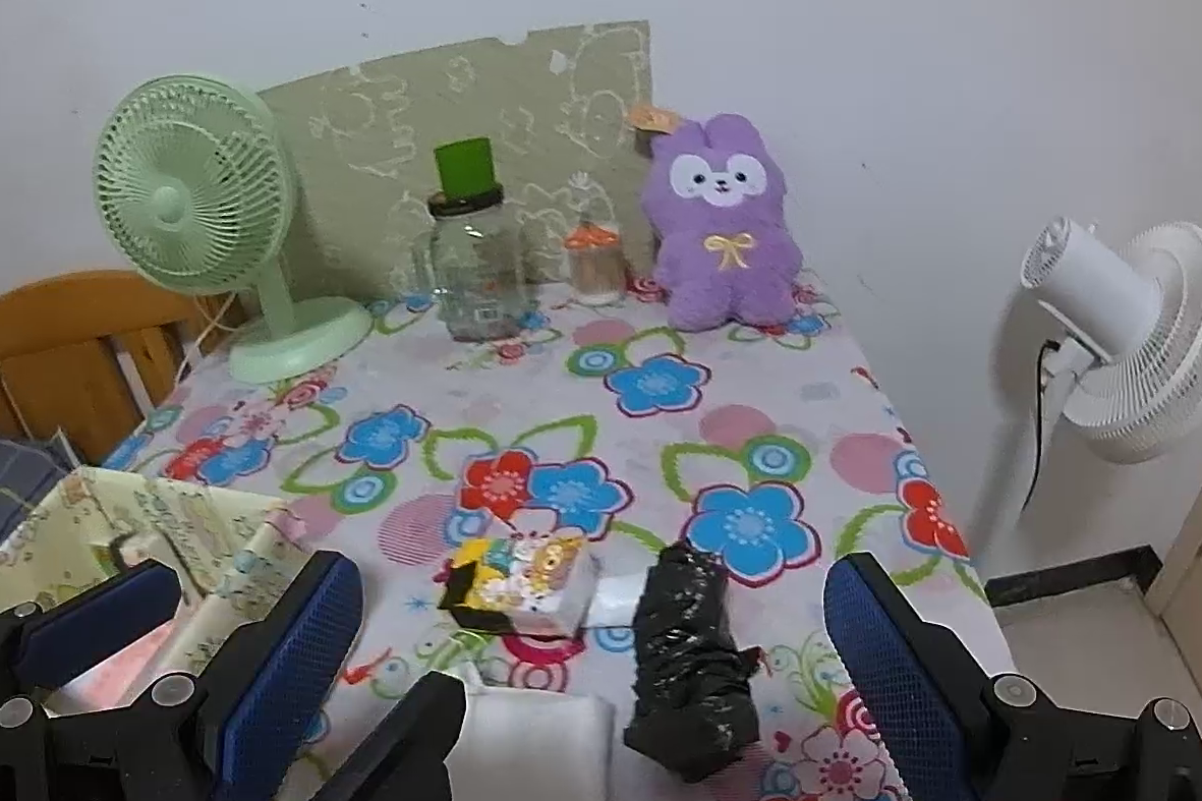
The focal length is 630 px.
- If you ran a tape measure from the lens to each object, which of the purple plush rabbit at pixel (725, 221) or the colourful cartoon packet at pixel (521, 582) would give the smaller reading?
(A) the purple plush rabbit (B) the colourful cartoon packet
- B
- If the items were numbered upward starting from the bottom of the picture, which of the purple plush rabbit at pixel (725, 221) or the colourful cartoon packet at pixel (521, 582) gets the larger number?
(A) the purple plush rabbit (B) the colourful cartoon packet
- A
- Is the purple plush rabbit at pixel (725, 221)'s center x pixel coordinate less than the colourful cartoon packet at pixel (521, 582)'s?
(A) no (B) yes
- A
- If I flick the yellow patterned box at pixel (190, 516) sideways toward whichever left-or-right border of the image is closest, does it go left or right?
(A) left (B) right
- A
- Dragging both straight at the camera, does the purple plush rabbit at pixel (725, 221) reach it after the colourful cartoon packet at pixel (521, 582)?
(A) no (B) yes
- B
- If the purple plush rabbit at pixel (725, 221) were pushed straight away from the colourful cartoon packet at pixel (521, 582), which way would it move from the camera's view, left or right?
(A) left (B) right
- B
